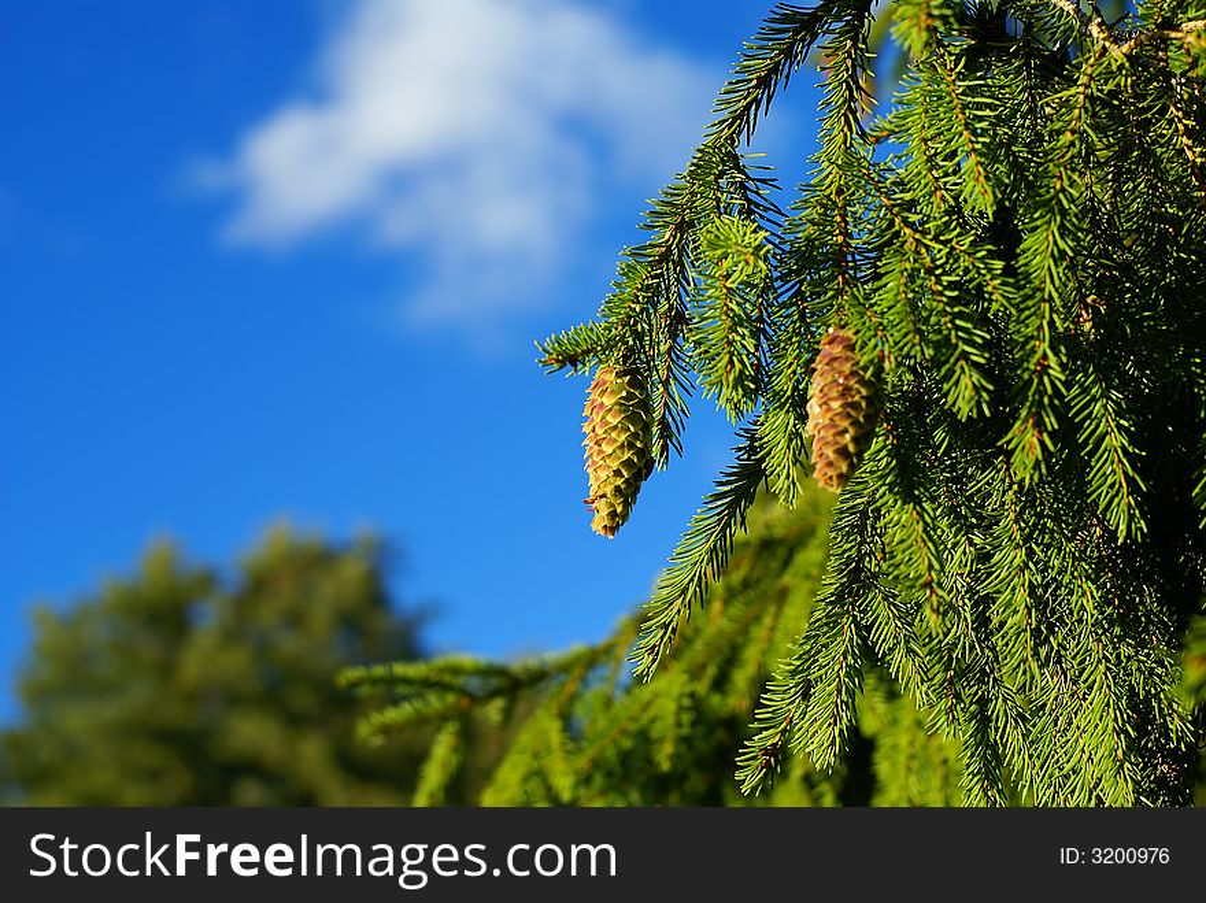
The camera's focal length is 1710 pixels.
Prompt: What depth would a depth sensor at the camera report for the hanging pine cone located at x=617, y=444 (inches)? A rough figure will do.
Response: 38 inches

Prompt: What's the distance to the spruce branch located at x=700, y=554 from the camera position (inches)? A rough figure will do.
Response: 40 inches

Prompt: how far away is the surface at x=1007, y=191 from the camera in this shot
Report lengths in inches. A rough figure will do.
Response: 37 inches

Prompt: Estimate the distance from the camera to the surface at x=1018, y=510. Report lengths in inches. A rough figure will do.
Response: 38 inches

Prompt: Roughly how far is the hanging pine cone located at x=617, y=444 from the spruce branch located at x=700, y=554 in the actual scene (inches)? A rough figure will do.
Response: 4 inches

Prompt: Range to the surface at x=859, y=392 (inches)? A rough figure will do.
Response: 36 inches

